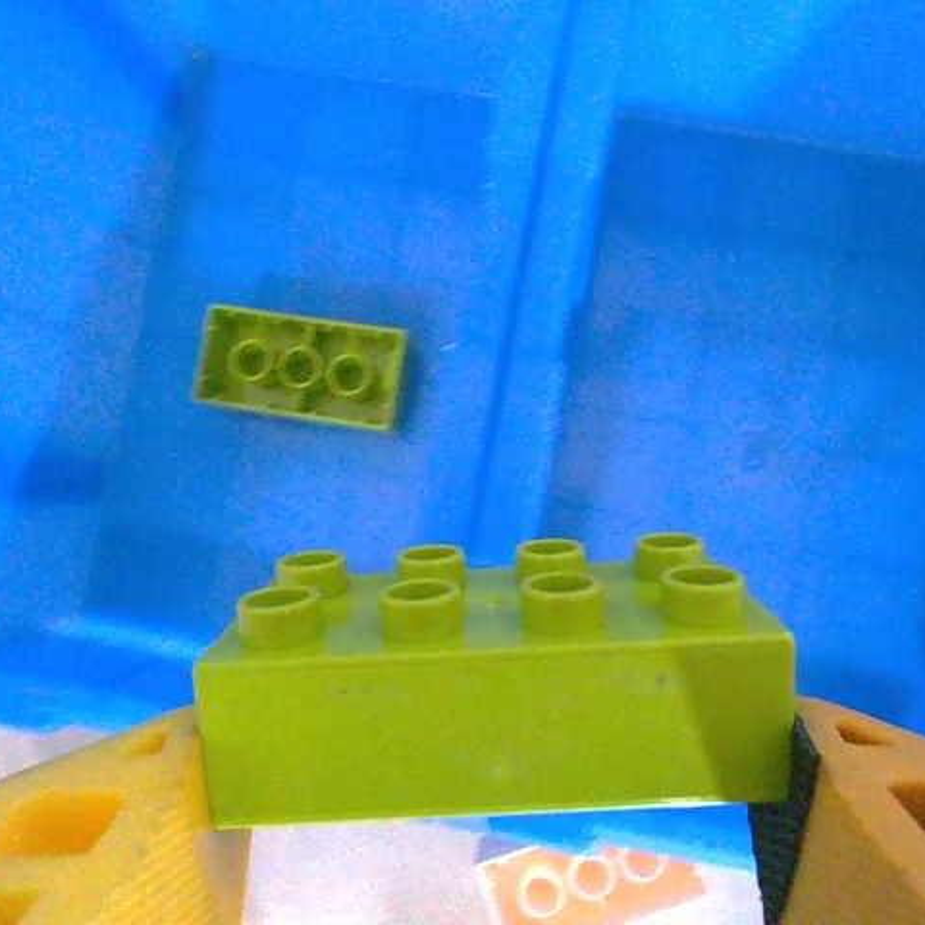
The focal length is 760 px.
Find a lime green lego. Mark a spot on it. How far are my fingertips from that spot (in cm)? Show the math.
Where the fingertips would meet: at (504, 750), depth: about 9.3 cm
Lime green lego: at (554, 683), depth: about 7.6 cm
Ahead = object depth - fingertip depth = 7.6 - 9.3 = -1.7 cm
Right of the fingertips: about 0.5 cm
Down from the fingertips: about -1.3 cm
Straight-line distance = sqrt(ahead^2 + right^2 + down^2) = sqrt((-1.7)^2 + 0.5^2 + (-1.3)^2) = 2.2 cm
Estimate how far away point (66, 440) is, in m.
0.24
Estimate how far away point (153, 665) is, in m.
0.24
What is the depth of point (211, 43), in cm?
26.0
